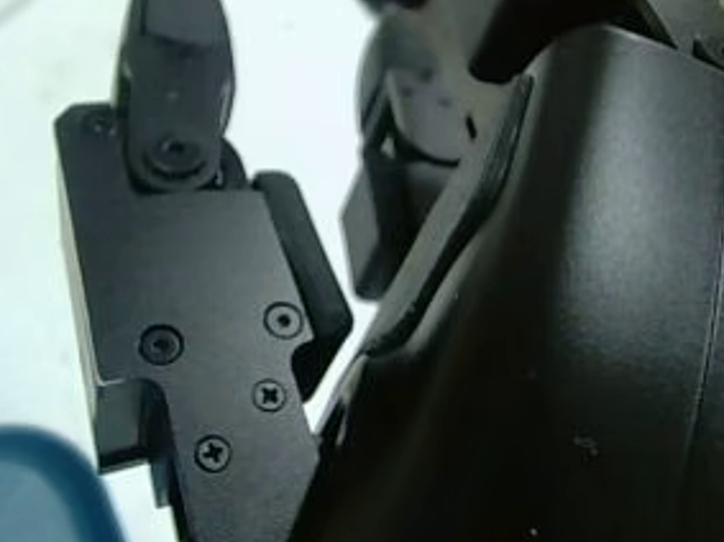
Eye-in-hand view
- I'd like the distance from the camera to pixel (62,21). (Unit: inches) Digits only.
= 13.2
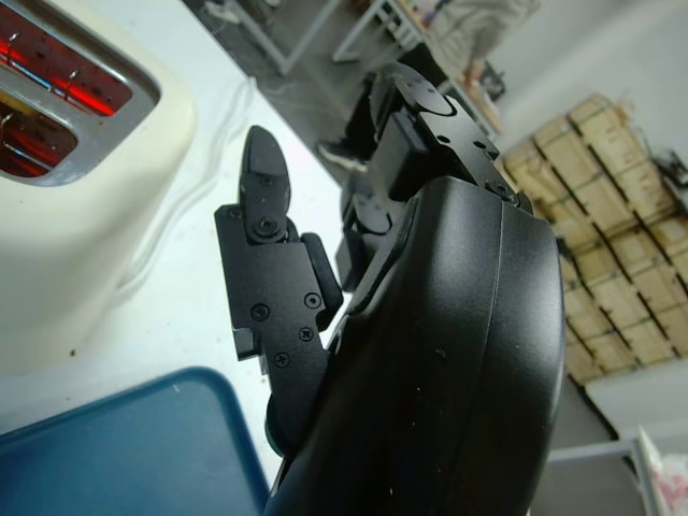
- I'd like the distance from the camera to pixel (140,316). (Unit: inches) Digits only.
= 10.1
